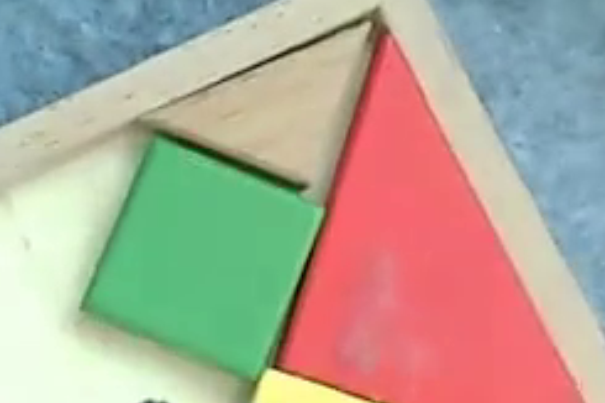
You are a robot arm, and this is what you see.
Operator: If a box is put right beside the red triangle on its left-hand side in the picture, is it horizontally closer to the green square than the red triangle is?
Robot: yes
Operator: If y increases upward from the bottom of the image, is the y of the green square minus the y of the red triangle negative or positive?
Robot: positive
Operator: If tape were laid horizontally from the left edge of the picture, which would it reach only using more tape, the red triangle or the green square?
Robot: the red triangle
